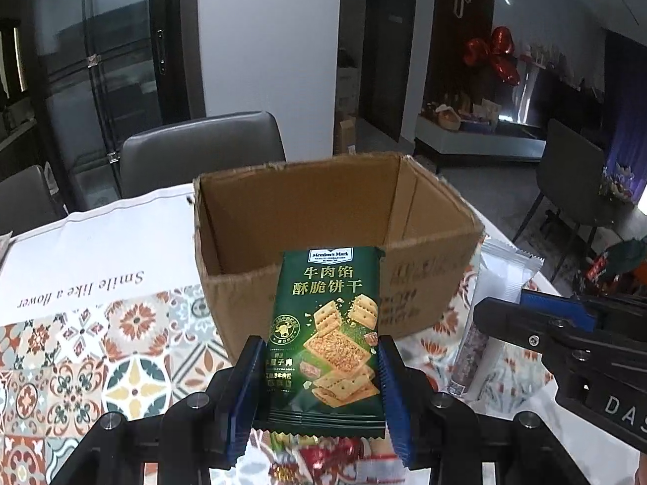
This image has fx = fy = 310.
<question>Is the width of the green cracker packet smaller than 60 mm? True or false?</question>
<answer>True.</answer>
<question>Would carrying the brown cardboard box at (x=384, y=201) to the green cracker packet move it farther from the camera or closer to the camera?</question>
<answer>Closer.</answer>
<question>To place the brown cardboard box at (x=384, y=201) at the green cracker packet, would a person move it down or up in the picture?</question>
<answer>Down.</answer>
